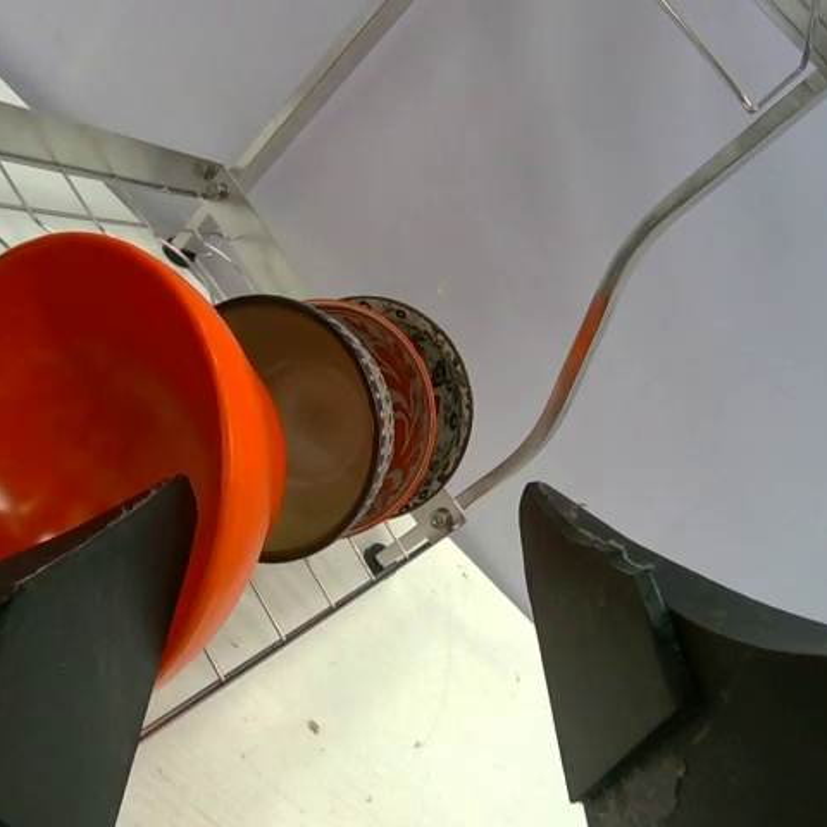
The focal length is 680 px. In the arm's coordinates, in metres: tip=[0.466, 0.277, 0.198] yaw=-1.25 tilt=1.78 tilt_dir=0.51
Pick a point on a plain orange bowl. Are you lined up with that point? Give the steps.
Plain orange bowl: at (109, 383)
Where the gripper would land if lowered straight down: (13, 788)
Offset right in the image: about -0.053 m, ignoring height (the point only appears right of the landing spot because of the viewpoint)
Offset up in the image: about 0.047 m
Image right, in the arm's axes = (cos(yaw), sin(yaw)) = (cos(-1.25), sin(-1.25)) = (0.315, -0.949)
Image up, in the arm's axes = (-sin(yaw), cos(yaw)) = (0.949, 0.315)
Move = offset right * image right + offset up * image up = -0.053 * (0.315, -0.949) + 0.047 * (0.949, 0.315) = (0.028, 0.065) m
Target = tip + move = (0.466, 0.277) + (0.028, 0.065) = (0.494, 0.342) m
Distance to move = sqrt(0.028^2 + 0.065^2) = 0.071 m
Lined up (within 0.02 m)? 0.071 >= 0.02, so no
